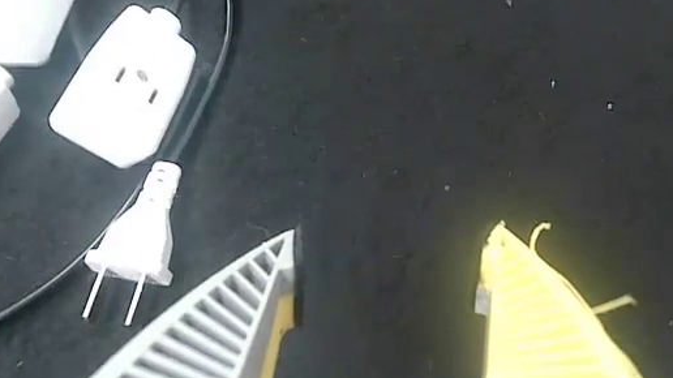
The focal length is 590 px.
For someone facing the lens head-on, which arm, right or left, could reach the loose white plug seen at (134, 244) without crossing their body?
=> Right.
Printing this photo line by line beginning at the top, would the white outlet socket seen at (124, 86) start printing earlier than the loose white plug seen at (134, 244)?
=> Yes.
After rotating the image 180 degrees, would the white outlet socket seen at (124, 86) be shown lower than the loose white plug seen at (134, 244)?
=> Yes.
